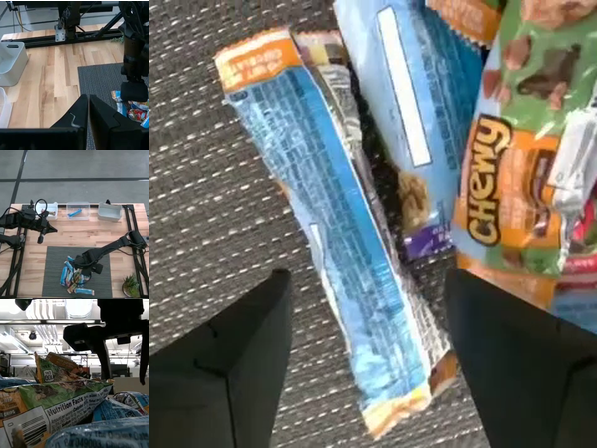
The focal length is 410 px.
Counting only the direction the gripper points, the green Chewy bar @ (x=541, y=176) is ahead of the jaw tips by 5 millimetres.
In the wrist camera frame, the gripper points at the green Chewy bar @ (x=541, y=176) by going up.
The horizontal offset in the image from the tool tip to the green Chewy bar @ (x=541, y=176) is 41 millimetres to the right.
